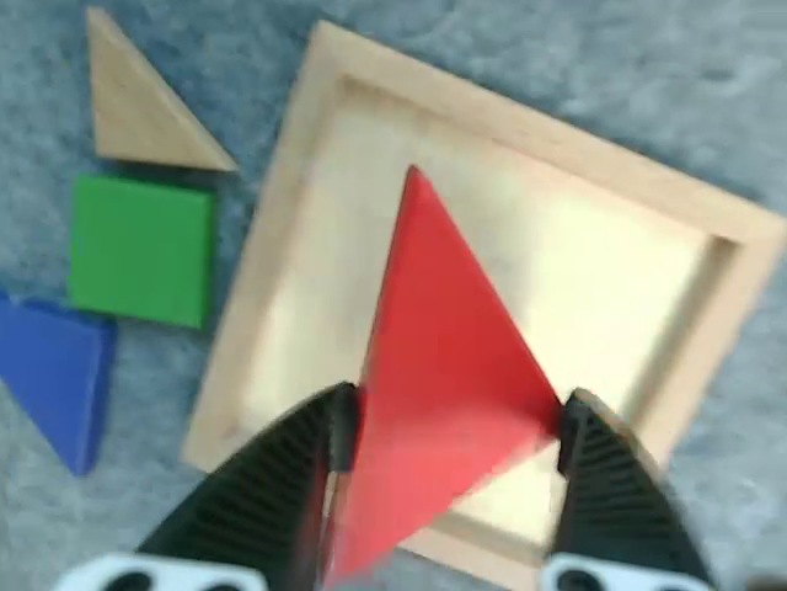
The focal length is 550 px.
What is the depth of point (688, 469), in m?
0.155
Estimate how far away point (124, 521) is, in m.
0.171
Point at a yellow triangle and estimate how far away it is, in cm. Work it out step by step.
Position in the image: (143, 123)
Edge pixels: (95, 146), (166, 84)
Size in the image = sqrt((166 - 95)**2 + (146 - 84)**2) = 94 px
Physical size ~ 2.4 cm
Distance from the camera = focal length * physical size / size in the image = 550 * 2.4 / 94 = 14.0 cm
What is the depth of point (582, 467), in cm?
9.7
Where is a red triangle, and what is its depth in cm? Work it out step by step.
Position in the image: (460, 397)
Edge pixels: (365, 372), (559, 411)
Size in the image = sqrt((559 - 365)**2 + (411 - 372)**2) = 198 px
Physical size ~ 4.1 cm
Distance from the camera = focal length * physical size / size in the image = 550 * 4.1 / 198 = 11.4 cm
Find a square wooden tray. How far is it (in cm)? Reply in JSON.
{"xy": [627, 267], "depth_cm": 14.2}
